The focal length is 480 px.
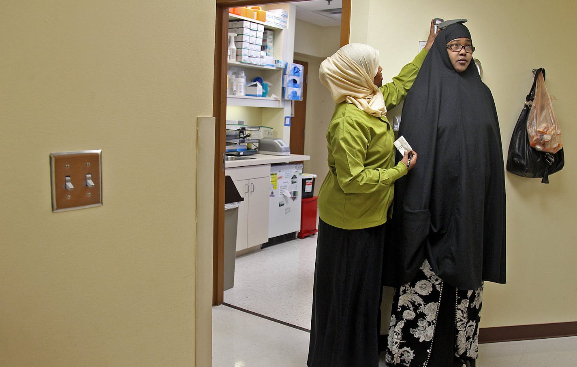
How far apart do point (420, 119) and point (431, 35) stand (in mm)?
516

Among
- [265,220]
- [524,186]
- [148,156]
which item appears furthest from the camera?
[265,220]

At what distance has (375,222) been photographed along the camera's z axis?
7.29 ft

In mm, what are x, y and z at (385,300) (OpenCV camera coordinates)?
(540, 646, 2668)

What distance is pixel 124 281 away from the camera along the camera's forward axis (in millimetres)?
1090

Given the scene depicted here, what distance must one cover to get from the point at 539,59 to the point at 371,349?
1.80 metres

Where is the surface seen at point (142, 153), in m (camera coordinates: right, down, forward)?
(-0.33, -0.07, 1.08)

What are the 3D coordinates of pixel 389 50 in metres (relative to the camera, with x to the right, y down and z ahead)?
(0.53, -0.69, 2.50)

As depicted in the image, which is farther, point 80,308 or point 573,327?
point 573,327

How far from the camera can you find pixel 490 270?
2.37 metres

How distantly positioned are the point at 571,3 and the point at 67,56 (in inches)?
107

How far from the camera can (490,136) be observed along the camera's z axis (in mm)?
2295

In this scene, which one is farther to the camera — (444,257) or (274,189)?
(274,189)

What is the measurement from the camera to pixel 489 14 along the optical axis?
2.55 meters

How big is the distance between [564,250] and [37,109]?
2.93 metres

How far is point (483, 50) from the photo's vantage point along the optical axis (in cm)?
258

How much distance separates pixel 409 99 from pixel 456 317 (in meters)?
1.10

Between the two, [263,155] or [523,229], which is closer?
[523,229]

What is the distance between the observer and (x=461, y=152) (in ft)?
7.27

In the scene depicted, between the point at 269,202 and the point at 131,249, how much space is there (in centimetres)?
350

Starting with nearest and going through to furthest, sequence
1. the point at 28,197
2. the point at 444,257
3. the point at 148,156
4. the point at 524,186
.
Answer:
the point at 28,197 → the point at 148,156 → the point at 444,257 → the point at 524,186

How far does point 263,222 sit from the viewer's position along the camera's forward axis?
4555 millimetres

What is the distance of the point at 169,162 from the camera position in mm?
1155
